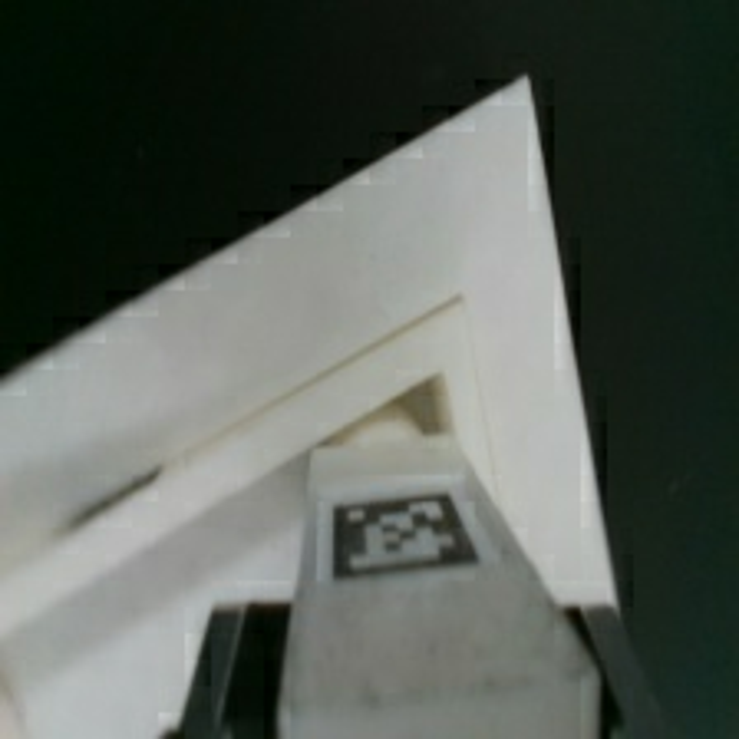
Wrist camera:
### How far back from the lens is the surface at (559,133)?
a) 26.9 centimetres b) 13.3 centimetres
b

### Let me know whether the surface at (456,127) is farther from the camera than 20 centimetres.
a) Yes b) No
b

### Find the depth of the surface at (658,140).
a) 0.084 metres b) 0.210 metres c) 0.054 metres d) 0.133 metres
d

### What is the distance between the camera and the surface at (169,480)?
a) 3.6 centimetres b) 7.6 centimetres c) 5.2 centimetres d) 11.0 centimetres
d

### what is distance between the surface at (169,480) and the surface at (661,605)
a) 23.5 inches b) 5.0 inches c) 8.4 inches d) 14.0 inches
b

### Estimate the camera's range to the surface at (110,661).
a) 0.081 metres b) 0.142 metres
b

